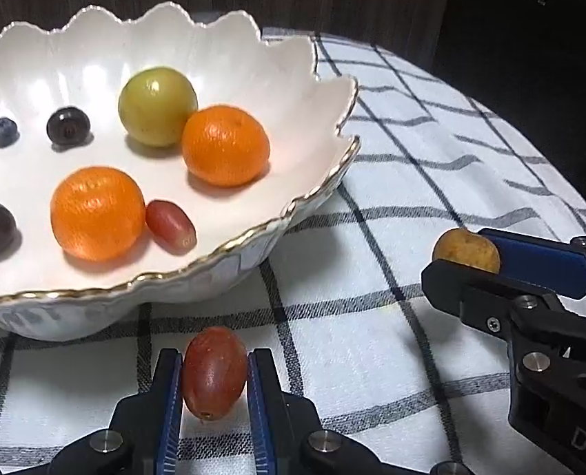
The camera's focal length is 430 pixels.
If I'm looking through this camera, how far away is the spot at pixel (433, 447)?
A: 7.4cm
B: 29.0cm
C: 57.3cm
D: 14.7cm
D
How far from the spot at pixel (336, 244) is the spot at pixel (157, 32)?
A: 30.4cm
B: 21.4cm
B
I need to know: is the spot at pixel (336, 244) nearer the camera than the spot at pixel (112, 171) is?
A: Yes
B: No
B
